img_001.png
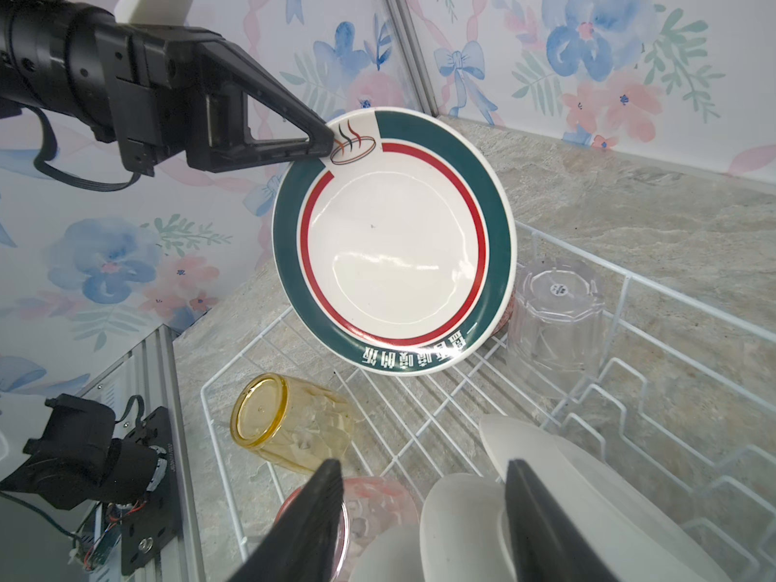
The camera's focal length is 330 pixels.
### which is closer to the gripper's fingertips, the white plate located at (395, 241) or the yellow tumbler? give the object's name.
white plate

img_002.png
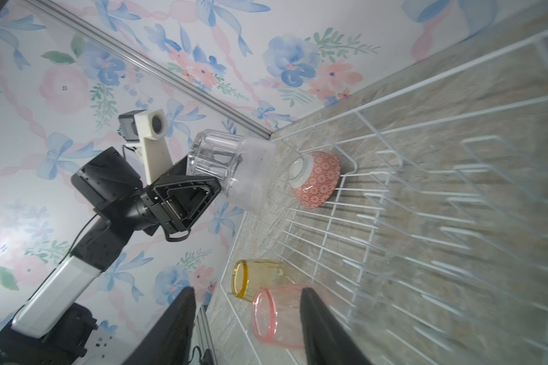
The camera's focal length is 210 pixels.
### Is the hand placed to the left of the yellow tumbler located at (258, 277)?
Yes

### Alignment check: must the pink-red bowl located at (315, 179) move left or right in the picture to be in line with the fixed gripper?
left

